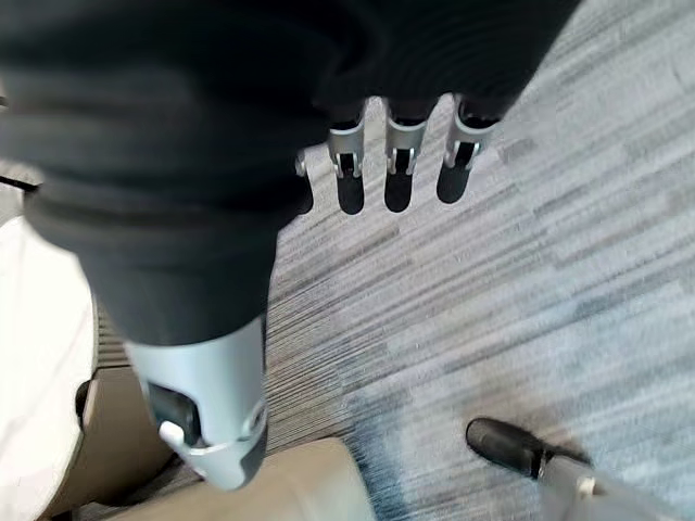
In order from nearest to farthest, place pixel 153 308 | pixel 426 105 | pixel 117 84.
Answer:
1. pixel 117 84
2. pixel 153 308
3. pixel 426 105

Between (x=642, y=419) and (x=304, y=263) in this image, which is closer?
(x=642, y=419)

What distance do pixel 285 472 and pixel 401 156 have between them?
15.37 inches

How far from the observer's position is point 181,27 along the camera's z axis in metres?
0.04

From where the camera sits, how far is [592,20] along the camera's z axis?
60.3 cm

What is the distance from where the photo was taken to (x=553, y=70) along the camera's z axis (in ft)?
2.01

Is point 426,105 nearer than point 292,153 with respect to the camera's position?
No

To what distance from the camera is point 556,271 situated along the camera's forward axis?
0.55 metres

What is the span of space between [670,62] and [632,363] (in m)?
0.49

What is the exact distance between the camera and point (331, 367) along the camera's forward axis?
2.126 feet

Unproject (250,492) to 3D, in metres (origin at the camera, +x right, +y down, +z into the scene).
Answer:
(-0.083, 0.217, 0.349)

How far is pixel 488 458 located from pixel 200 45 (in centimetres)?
62.5

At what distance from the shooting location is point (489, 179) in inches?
24.23

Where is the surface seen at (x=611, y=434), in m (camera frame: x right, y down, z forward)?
(0.402, 0.225, 0.490)

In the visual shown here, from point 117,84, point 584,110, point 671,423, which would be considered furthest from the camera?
point 584,110

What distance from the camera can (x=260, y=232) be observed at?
6.4 centimetres

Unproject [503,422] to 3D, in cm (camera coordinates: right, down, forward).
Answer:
(26.8, 22.7, 53.9)

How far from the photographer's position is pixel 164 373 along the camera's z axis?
0.08 meters

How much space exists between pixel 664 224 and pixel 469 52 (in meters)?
0.65

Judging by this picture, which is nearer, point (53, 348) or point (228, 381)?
point (228, 381)

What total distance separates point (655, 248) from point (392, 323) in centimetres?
41.1

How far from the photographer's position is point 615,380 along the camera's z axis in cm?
50.1

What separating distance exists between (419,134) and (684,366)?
596 millimetres
